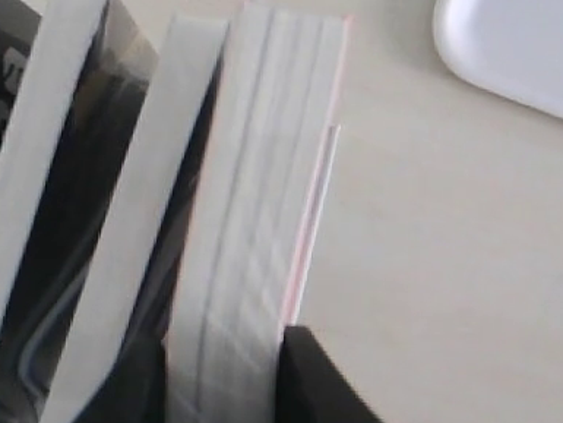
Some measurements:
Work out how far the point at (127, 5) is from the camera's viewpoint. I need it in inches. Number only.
14.2
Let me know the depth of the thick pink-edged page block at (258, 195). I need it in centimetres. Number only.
10.8
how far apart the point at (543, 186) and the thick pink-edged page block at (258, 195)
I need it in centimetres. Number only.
27.0
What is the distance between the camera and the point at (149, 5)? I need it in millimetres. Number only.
361
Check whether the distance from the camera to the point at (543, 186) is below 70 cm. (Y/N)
Y
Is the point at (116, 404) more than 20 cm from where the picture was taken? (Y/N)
N
